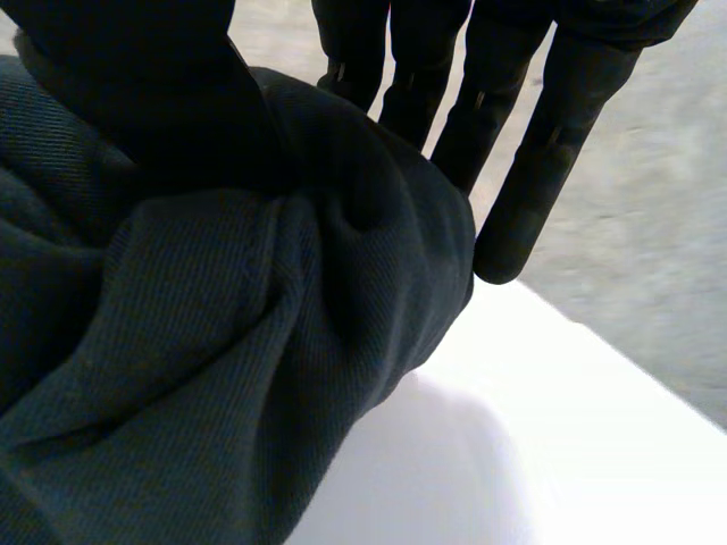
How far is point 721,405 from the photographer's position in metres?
0.577

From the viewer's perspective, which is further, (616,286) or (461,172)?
(616,286)

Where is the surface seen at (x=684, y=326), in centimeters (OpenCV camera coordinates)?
(40.1, 7.1, 54.7)

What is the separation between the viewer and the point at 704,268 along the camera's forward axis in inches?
20.75

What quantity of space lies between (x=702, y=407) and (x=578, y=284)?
0.251 meters

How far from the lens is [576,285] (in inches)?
20.85

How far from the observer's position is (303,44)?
45.5 cm

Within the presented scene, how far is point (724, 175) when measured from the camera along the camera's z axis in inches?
19.63

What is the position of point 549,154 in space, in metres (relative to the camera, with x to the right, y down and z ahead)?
(0.050, -0.030, 0.118)

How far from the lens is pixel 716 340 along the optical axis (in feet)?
1.811

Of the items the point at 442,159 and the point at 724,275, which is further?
the point at 724,275

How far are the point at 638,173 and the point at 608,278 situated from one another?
0.408 ft

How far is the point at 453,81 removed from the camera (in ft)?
1.536

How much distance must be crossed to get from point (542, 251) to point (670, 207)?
153 millimetres

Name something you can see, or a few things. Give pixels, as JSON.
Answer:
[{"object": "dark cloth", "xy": [206, 342]}]

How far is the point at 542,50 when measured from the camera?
460 mm

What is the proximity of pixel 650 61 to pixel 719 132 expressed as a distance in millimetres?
114

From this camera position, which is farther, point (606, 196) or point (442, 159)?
point (606, 196)
